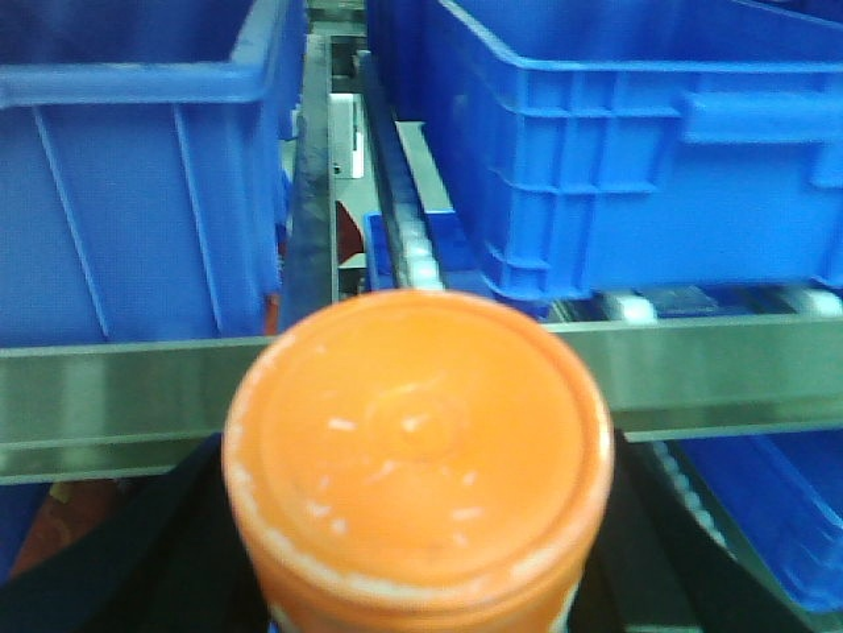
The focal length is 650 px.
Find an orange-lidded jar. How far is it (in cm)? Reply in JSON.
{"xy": [415, 450], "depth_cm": 8.2}
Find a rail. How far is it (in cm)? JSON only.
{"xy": [120, 397], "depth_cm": 38.9}
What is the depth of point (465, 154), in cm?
53.0
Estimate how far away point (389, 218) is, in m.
0.590
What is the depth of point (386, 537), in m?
0.075
